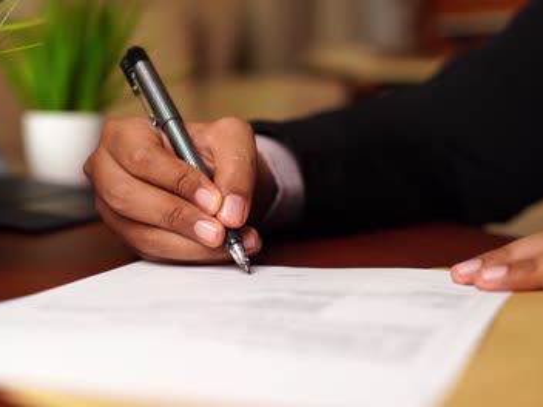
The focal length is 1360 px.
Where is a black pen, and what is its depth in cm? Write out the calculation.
Location: (172, 128)
Edge pixels: (128, 50), (249, 272)
Size in pixels = √((249 - 128)² + (272 - 50)²) = 253 px
True size ≈ 14.1 cm
Depth = focal length × true size / size in pixels = 1360 × 14.1 / 253 = 75.8 cm
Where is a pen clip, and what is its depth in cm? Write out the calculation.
Location: (142, 100)
Edge pixels: (130, 73), (158, 127)
Size in pixels = √((158 - 130)² + (127 - 73)²) = 61 px
True size ≈ 3.5 cm
Depth = focal length × true size / size in pixels = 1360 × 3.5 / 61 = 78.0 cm
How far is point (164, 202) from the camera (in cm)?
71.3
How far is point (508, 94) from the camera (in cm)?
96.1
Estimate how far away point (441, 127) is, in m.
0.936
